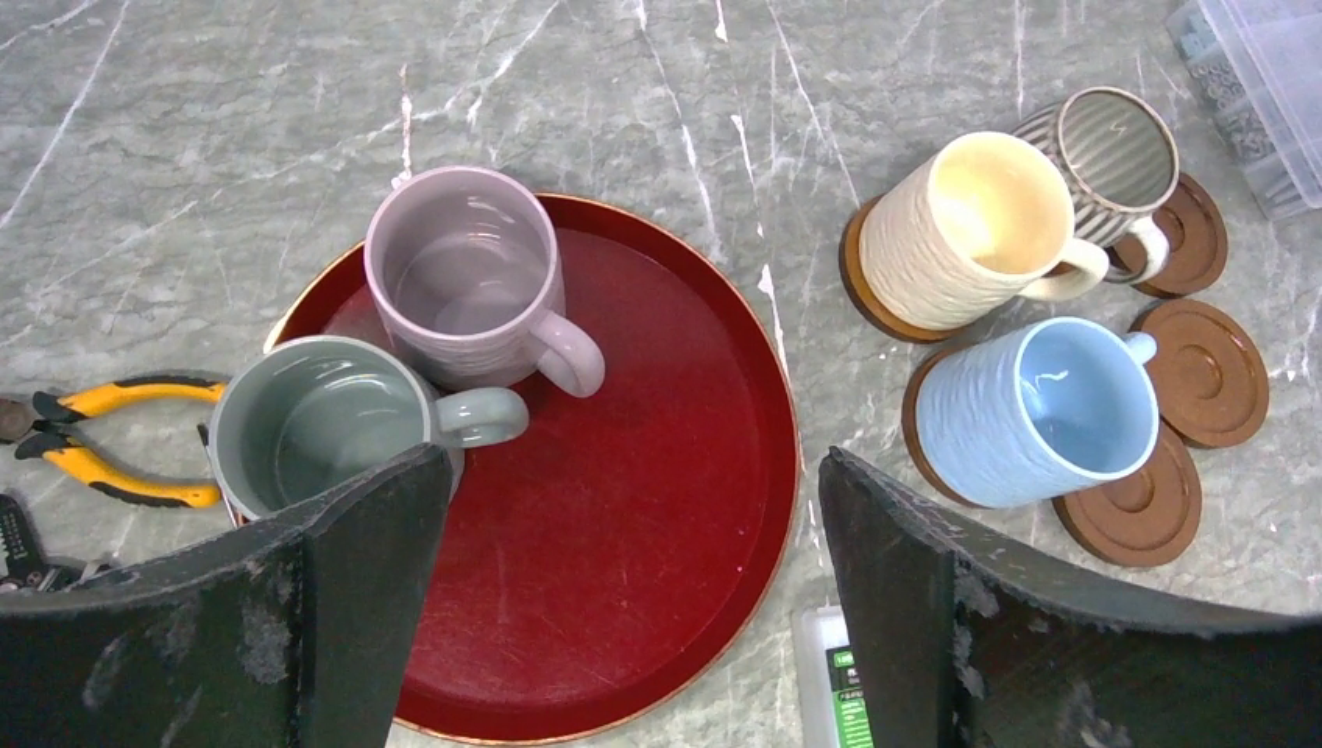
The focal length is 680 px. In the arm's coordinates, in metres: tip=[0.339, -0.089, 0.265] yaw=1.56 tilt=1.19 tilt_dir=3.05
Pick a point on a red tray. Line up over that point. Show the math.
Red tray: pixel (618, 525)
Going straight down, the gripper lands at: (565, 532)
Offset right in the picture ~ 0.030 m
Offset up in the picture ~ 0.004 m
Picture right, in the arm's axes = (cos(yaw), sin(yaw)) = (cos(1.56), sin(1.56)) = (0.011, 1.000)
Picture up, in the arm's axes = (-sin(yaw), cos(yaw)) = (-1.000, 0.011)
Move = offset right * picture right + offset up * picture up = 0.030 * (0.011, 1.000) + 0.004 * (-1.000, 0.011) = (-0.004, 0.030) m
Target = tip + move = (0.339, -0.089) + (-0.004, 0.030) = (0.335, -0.059) m
Length of the move = sqrt((-0.004)**2 + 0.030**2) = 0.030 m
Lined up before the move (within 0.02 m)? 0.030 >= 0.02, so no
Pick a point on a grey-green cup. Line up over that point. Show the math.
Grey-green cup: pixel (328, 405)
Going straight down, the gripper lands at: (565, 532)
Offset right in the picture ~ -0.131 m
Offset up in the picture ~ 0.062 m
Picture right, in the arm's axes = (cos(yaw), sin(yaw)) = (cos(1.56), sin(1.56)) = (0.011, 1.000)
Picture up, in the arm's axes = (-sin(yaw), cos(yaw)) = (-1.000, 0.011)
Move = offset right * picture right + offset up * picture up = -0.131 * (0.011, 1.000) + 0.062 * (-1.000, 0.011) = (-0.063, -0.130) m
Target = tip + move = (0.339, -0.089) + (-0.063, -0.130) = (0.276, -0.219) m
Length of the move = sqrt((-0.063)**2 + (-0.130)**2) = 0.144 m
Lined up before the move (within 0.02 m)? 0.144 >= 0.02, so no
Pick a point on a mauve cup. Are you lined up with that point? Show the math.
Mauve cup: pixel (460, 256)
Going straight down, the gripper lands at: (565, 532)
Offset right in the picture ~ -0.071 m
Offset up in the picture ~ 0.158 m
Picture right, in the arm's axes = (cos(yaw), sin(yaw)) = (cos(1.56), sin(1.56)) = (0.011, 1.000)
Picture up, in the arm's axes = (-sin(yaw), cos(yaw)) = (-1.000, 0.011)
Move = offset right * picture right + offset up * picture up = -0.071 * (0.011, 1.000) + 0.158 * (-1.000, 0.011) = (-0.159, -0.069) m
Target = tip + move = (0.339, -0.089) + (-0.159, -0.069) = (0.180, -0.158) m
Length of the move = sqrt((-0.159)**2 + (-0.069)**2) = 0.173 m
Lined up (within 0.02 m)? 0.173 >= 0.02, so no
